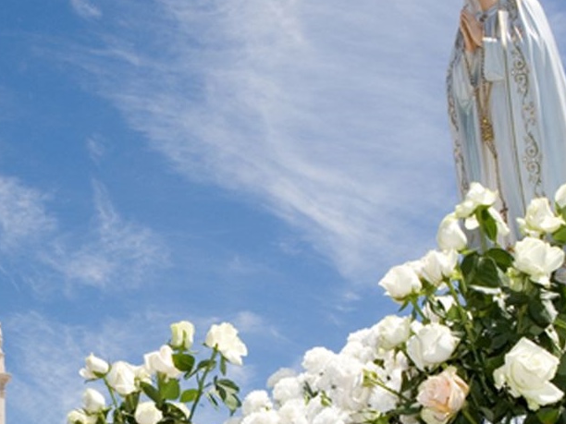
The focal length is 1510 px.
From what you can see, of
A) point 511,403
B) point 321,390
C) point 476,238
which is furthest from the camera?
point 476,238

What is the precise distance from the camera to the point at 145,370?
7.55m

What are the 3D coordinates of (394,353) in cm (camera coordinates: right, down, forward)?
(45, 57, 610)

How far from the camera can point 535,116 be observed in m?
11.3

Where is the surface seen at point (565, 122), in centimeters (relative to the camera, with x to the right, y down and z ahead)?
(210, -67, 1133)

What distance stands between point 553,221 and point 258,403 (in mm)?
2070

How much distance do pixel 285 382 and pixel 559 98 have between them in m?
4.97

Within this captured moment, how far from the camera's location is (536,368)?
17.5 ft

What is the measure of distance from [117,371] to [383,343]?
6.33 feet

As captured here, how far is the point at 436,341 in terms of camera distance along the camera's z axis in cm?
563

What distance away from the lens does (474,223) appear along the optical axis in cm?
610

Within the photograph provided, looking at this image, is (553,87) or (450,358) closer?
(450,358)

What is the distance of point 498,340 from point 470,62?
21.4ft

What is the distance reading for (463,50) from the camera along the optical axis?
40.0 ft

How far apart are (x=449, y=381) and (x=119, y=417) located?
2480 millimetres

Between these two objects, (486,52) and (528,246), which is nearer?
(528,246)

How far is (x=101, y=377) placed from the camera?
25.1 feet

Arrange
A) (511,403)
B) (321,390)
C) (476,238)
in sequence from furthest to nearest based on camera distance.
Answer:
(476,238)
(321,390)
(511,403)

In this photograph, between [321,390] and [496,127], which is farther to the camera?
[496,127]

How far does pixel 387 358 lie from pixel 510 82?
564 cm

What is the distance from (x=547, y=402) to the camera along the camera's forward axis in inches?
213

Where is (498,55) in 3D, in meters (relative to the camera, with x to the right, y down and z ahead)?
(1.65, -1.20, 11.64)

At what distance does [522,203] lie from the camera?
1126cm
